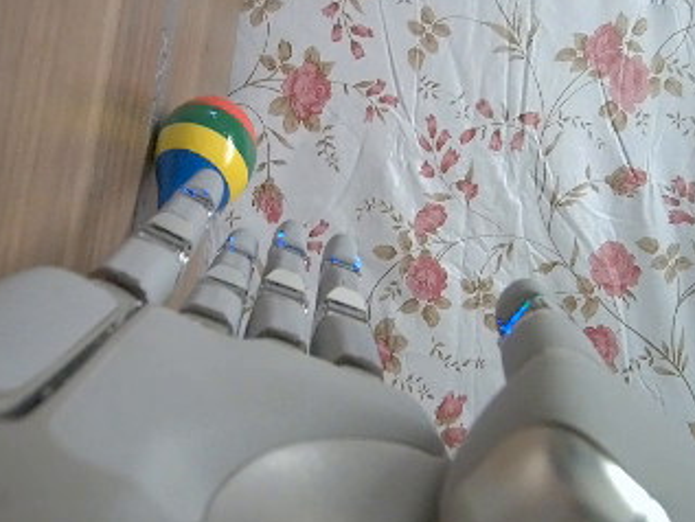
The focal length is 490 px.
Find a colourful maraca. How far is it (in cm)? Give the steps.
Position in the image: (204, 132)
Edge pixels: (156, 153), (255, 153)
Span in the image = 255 − 156 = 99 px
Real span ≈ 5.5 cm
Distance = focal length × real span ÷ span in the image = 490 × 5.5 ÷ 99 = 27.2 cm
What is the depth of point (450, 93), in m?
0.57
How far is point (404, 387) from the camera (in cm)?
56.3
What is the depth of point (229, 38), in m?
0.49
